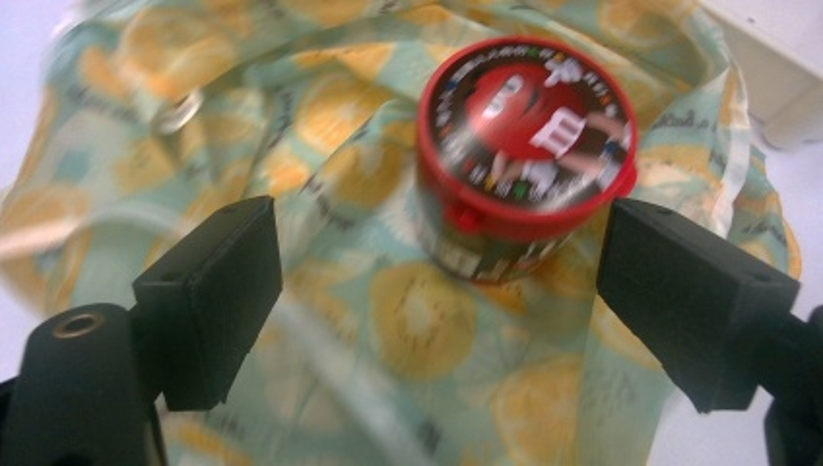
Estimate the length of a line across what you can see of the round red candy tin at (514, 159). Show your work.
Actual size ≈ 6.1 cm
Endpoints: (420, 159), (633, 159)
Size in the image = 633 - 420 = 213 px
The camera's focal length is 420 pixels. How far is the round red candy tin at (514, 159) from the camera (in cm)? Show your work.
Distance from the camera = focal length × actual size / size in the image = 420 × 6.1 / 213 = 12.0 cm
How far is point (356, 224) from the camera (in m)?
0.186
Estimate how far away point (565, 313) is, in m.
0.170
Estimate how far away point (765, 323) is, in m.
0.066
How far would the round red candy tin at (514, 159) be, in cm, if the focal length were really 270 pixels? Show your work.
Distance from the camera = focal length × actual size / size in the image = 270 × 6.1 / 213 = 7.7 cm
